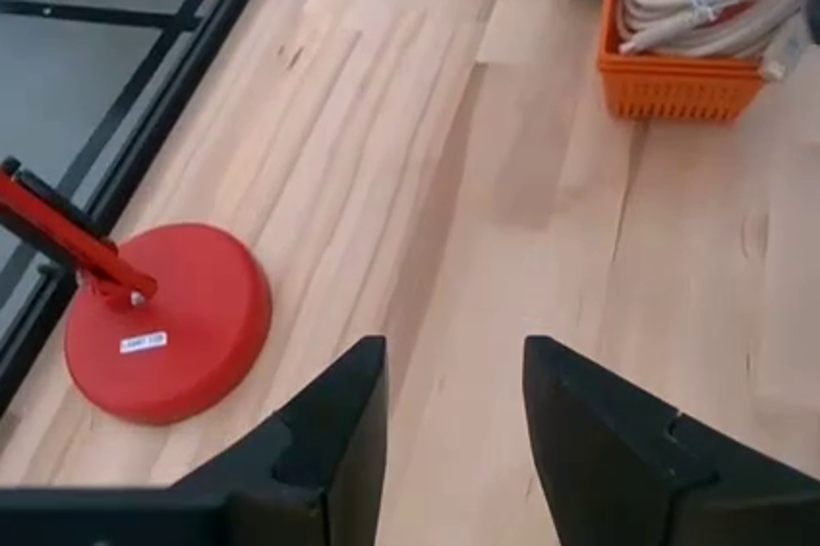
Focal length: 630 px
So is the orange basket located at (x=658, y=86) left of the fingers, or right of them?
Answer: From the hand's current position, the orange basket is to the right.
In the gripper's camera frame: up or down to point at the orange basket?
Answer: In the camera picture, the jaws need to travel toward the orange basket by going up.
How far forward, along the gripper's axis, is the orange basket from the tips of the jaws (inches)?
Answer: Ignoring sideways offset, the orange basket is ahead of the fingertips along the tool axis by 13.7 in.
